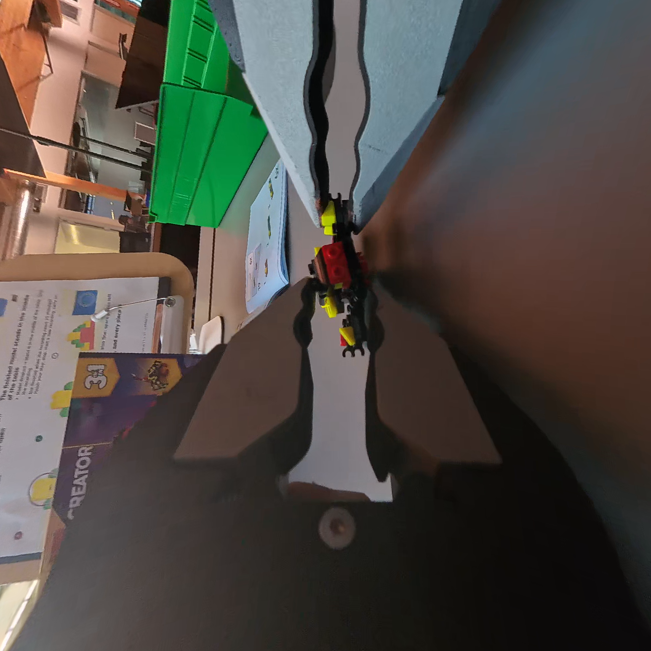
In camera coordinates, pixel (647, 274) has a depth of 6.9 centimeters.
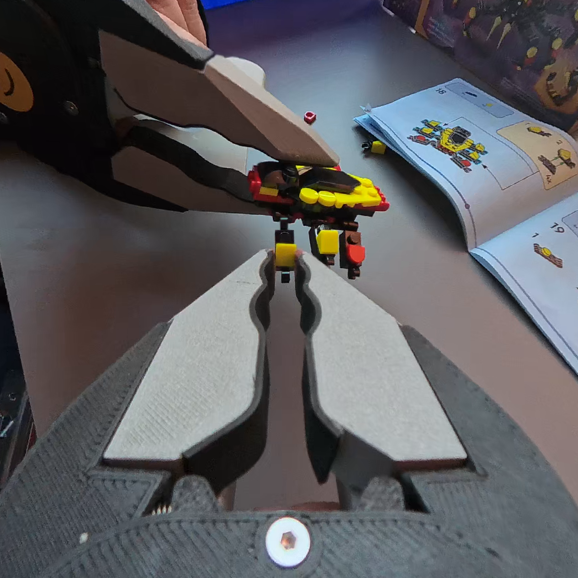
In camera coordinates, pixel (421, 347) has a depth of 8.9 centimeters.
